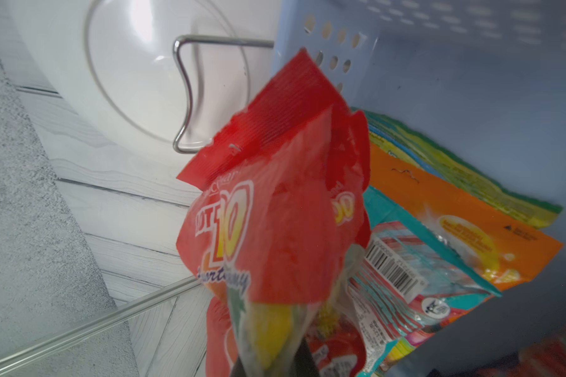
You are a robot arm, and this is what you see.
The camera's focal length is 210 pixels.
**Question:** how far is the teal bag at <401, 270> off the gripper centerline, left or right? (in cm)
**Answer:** Maybe 7.5 cm to the right.

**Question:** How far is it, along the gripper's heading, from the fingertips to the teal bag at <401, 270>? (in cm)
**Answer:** That'd be 3.3 cm.

